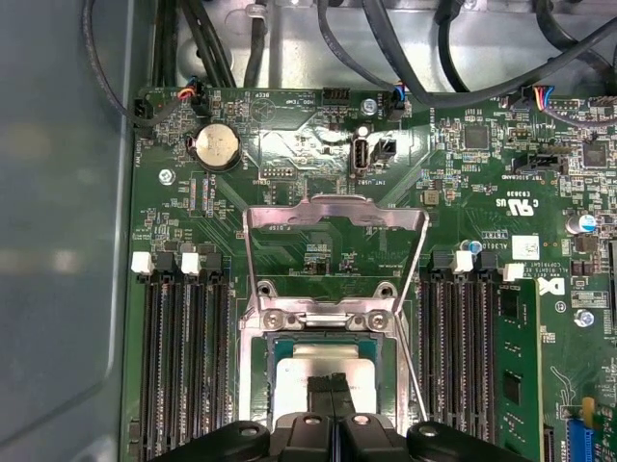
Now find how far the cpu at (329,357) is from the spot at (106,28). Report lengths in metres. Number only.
0.166

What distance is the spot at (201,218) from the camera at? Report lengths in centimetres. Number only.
17.7

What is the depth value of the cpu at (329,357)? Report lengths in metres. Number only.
0.165

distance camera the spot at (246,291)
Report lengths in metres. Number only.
0.174

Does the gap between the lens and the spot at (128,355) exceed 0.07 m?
yes

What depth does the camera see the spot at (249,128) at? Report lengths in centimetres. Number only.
18.1

